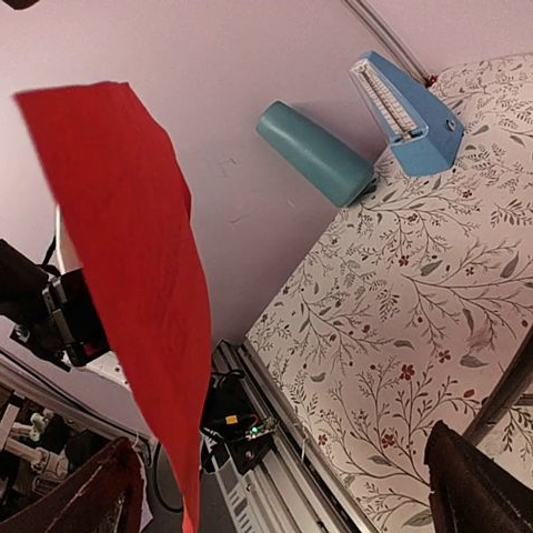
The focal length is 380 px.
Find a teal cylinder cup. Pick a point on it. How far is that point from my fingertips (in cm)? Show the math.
Where the fingertips would meet: pixel (284, 458), depth ≈ 9.3 cm
Teal cylinder cup: pixel (333, 167), depth ≈ 61.2 cm
Forward = object depth − fingertip depth = 61.2 − 9.3 = 51.9 cm
Right of the fingertips ≈ 8.9 cm
Down from the fingertips ≈ -21.4 cm
Total distance = √(forward² + right² + down²) = √(51.9² + 8.9² + (-21.4)²) = 56.8 cm
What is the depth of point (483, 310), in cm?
35.0
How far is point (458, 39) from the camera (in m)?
0.594
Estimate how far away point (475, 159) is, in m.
0.479
